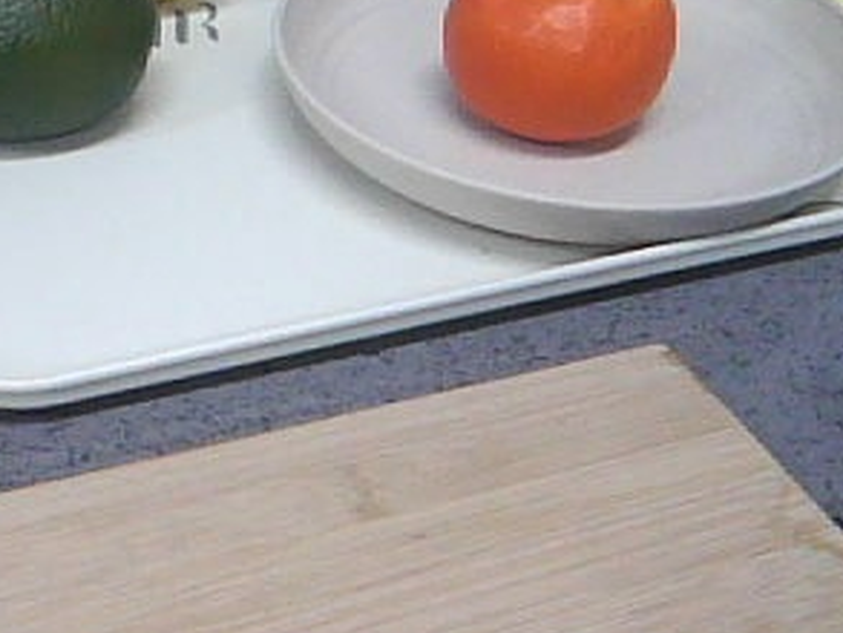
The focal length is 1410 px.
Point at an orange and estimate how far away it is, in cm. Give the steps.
Pixel: (562, 12)
Opposite edges: (444, 35), (674, 35)
Size in the image = 674 − 444 = 230 px
Actual size ≈ 6.9 cm
Depth = focal length × actual size ÷ size in the image = 1410 × 6.9 ÷ 230 = 42.3 cm
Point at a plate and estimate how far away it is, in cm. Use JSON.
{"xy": [775, 99], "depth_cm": 48.9}
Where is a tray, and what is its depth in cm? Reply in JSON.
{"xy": [199, 240], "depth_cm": 40.7}
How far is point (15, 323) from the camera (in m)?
0.37
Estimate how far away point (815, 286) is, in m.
0.41
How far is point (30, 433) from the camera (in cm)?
34.7
